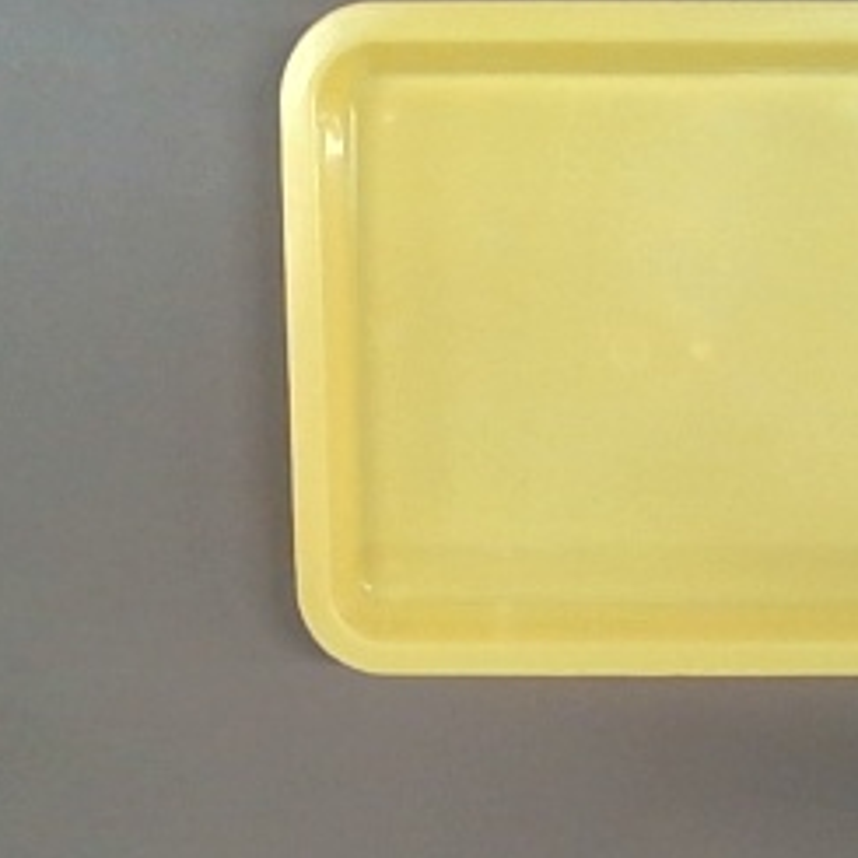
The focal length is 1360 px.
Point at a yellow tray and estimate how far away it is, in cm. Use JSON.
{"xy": [730, 36], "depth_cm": 51.3}
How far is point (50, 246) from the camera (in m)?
0.55
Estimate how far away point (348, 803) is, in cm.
60.5
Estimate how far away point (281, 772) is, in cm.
60.2
